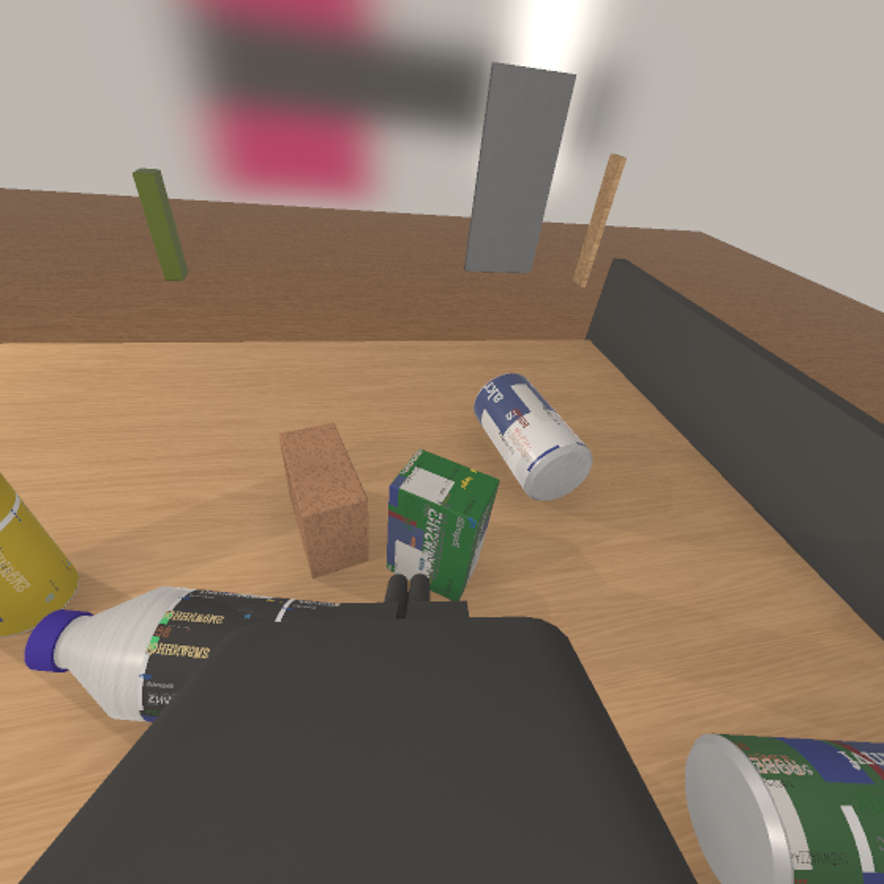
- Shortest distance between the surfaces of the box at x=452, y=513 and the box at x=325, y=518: 15 millimetres
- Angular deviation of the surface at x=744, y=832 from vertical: 0 degrees
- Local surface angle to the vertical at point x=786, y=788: 81 degrees
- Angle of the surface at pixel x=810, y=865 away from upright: 56 degrees
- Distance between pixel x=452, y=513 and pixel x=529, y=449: 135 millimetres
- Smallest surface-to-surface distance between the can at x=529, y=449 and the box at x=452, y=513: 72 millimetres
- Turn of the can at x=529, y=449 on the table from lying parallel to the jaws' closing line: 72 degrees
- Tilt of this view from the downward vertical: 50 degrees
